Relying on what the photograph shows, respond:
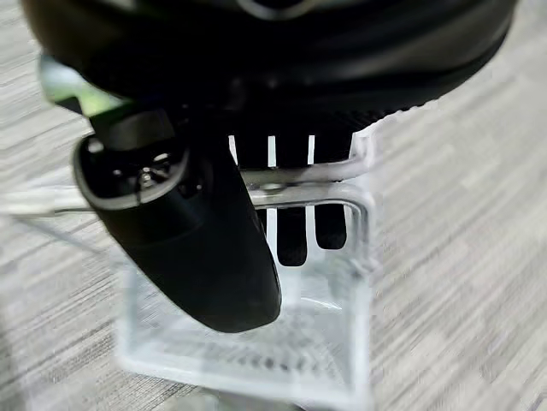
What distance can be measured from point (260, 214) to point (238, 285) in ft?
0.128

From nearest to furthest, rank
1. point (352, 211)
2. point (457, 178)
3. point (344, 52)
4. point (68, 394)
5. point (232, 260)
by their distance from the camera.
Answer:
1. point (344, 52)
2. point (232, 260)
3. point (352, 211)
4. point (68, 394)
5. point (457, 178)

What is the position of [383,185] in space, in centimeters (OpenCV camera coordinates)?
(34.7, -8.8, 80.8)

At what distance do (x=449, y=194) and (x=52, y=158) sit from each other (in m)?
1.289

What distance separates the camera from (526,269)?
0.655 metres

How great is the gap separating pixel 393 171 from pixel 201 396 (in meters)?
0.803

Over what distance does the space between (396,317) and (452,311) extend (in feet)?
0.444

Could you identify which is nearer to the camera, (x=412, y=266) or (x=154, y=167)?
(x=154, y=167)

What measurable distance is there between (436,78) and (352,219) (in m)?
0.081

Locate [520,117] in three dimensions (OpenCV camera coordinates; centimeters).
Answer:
(90.5, -34.8, 93.3)

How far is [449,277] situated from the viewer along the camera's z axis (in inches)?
25.74

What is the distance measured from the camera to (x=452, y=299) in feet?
2.057

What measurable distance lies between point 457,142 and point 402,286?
0.574 m

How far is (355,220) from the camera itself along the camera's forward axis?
127 millimetres

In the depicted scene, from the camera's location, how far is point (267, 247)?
80mm

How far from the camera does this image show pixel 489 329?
590mm

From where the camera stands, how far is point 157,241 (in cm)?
5.7

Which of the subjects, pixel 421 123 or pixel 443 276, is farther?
pixel 421 123

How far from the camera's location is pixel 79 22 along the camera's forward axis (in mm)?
41

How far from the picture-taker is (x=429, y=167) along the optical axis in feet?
2.740

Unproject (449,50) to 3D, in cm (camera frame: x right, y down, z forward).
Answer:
(3.3, -3.0, 4.8)

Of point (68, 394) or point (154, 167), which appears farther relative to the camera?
point (68, 394)

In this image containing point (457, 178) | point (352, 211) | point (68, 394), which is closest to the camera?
point (352, 211)
